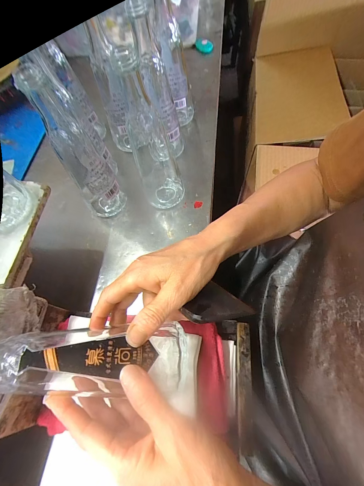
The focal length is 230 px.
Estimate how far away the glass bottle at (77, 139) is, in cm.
32.1
